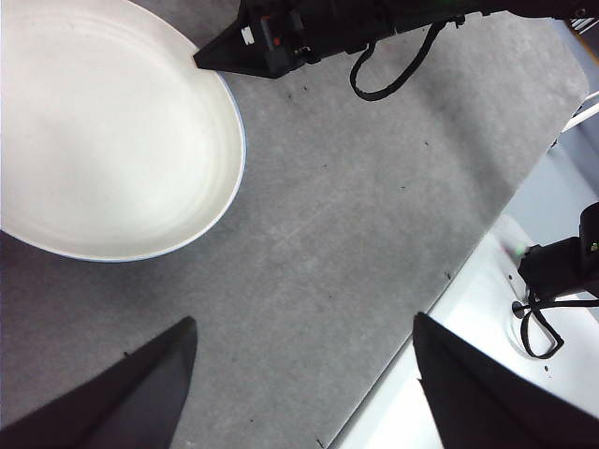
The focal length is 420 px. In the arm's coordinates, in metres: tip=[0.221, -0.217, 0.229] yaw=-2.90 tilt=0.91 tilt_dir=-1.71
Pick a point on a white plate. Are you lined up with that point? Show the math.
White plate: at (103, 131)
Spot straight below the gripper: (178, 390)
Gap right in the picture ≈ -0.080 m
Gap up in the picture ≈ 0.163 m
Picture right, in the arm's axes = (cos(yaw), sin(yaw)) = (cos(-2.90), sin(-2.90)) = (-0.971, -0.239)
Picture up, in the arm's axes = (-sin(yaw), cos(yaw)) = (0.239, -0.971)
Move = gap right · picture right + gap up · picture up = -0.080 · (-0.971, -0.239) + 0.163 · (0.239, -0.971) = (0.117, -0.139) m
Target = tip + move = (0.221, -0.217) + (0.117, -0.139) = (0.338, -0.356) m
Distance to move = √(0.117² + (-0.139)²) = 0.182 m
Lined up (within 0.02 m)? 0.182 ≥ 0.02, so no
